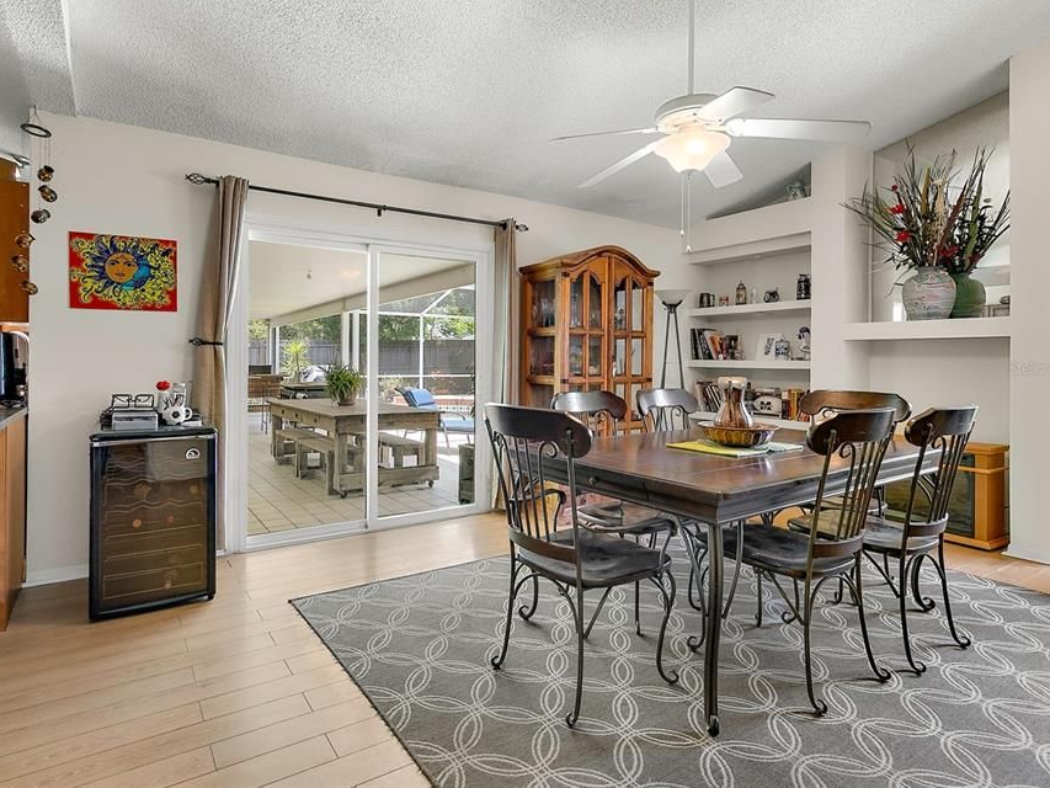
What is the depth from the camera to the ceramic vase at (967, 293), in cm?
392.0
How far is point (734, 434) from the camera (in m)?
2.631
